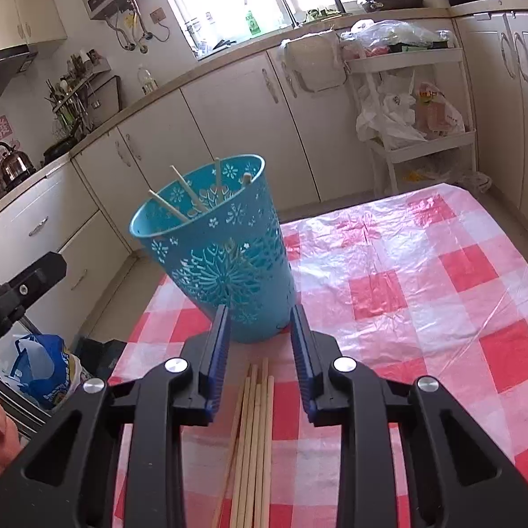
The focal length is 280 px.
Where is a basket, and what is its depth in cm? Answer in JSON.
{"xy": [224, 243], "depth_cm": 19.5}
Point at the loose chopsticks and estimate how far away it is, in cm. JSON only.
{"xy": [255, 430], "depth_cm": 19.2}
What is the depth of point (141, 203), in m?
1.289
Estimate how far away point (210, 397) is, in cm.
7.3
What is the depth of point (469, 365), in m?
0.159
